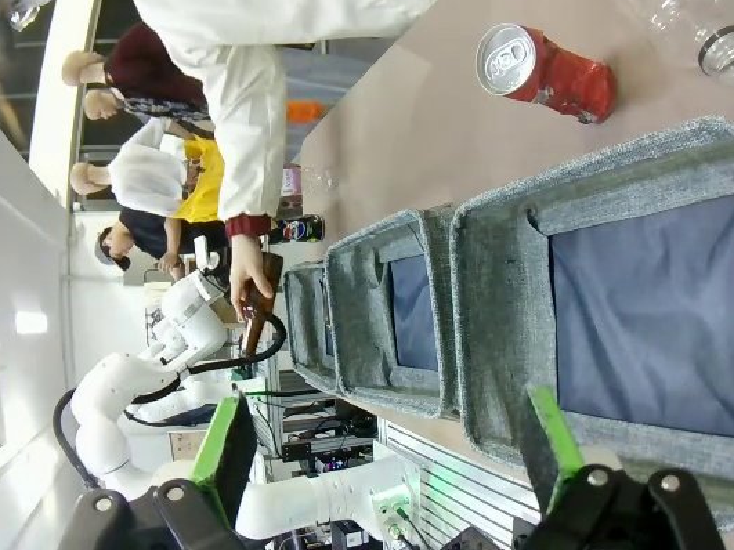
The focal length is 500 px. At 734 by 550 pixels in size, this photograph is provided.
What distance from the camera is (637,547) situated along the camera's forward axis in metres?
0.086

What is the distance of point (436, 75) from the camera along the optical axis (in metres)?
0.617

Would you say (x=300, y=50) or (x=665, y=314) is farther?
(x=300, y=50)

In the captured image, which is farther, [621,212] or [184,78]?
[184,78]

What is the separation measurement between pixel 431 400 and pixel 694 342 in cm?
31.2

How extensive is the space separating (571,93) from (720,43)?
0.406ft

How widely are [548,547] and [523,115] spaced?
46.2 cm

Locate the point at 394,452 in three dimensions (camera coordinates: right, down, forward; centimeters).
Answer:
(6.2, 40.4, 109.0)

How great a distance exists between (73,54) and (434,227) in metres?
2.046

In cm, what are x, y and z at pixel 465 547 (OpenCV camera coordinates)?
(14.8, 41.5, 67.3)

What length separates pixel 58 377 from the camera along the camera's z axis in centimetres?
429.3

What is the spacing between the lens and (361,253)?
29.13 inches

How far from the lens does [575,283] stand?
404mm

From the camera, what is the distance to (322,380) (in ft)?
2.915

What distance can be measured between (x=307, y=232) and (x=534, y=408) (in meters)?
0.965

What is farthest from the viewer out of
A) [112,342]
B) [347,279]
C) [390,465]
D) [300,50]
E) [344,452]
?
[112,342]

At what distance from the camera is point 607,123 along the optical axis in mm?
371

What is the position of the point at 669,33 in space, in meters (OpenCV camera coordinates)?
(0.227, -0.182, 0.297)

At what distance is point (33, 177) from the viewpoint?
3.960 m

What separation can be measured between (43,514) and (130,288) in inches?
112.97

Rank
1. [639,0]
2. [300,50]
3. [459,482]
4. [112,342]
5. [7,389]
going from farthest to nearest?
[112,342]
[7,389]
[300,50]
[459,482]
[639,0]

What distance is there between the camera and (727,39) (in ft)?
0.828
